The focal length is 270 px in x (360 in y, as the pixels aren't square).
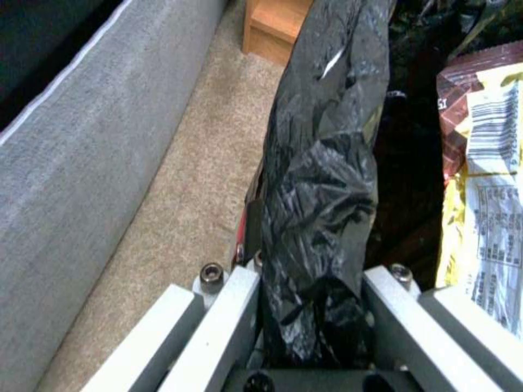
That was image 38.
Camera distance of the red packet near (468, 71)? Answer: The depth is 16.1 centimetres.
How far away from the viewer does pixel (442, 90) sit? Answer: 16.7 centimetres from the camera.
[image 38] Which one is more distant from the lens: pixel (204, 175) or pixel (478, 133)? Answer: Pixel (204, 175) is further away.
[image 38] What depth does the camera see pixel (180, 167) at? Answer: It's 46.7 centimetres away.
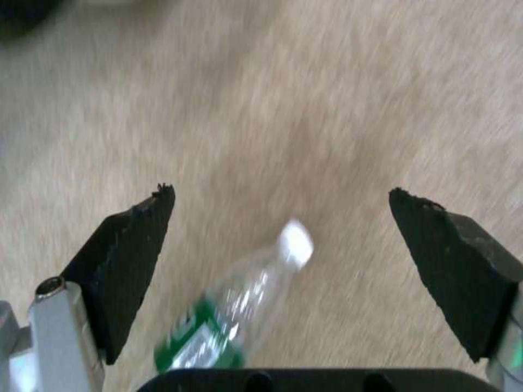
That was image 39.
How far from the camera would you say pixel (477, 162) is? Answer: It's 28.1 centimetres away.
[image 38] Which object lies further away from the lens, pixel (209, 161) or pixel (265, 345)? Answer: It's pixel (209, 161).
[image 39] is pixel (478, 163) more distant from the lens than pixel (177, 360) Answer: yes
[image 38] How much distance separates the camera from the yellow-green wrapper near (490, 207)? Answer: Roughly 15.4 centimetres.
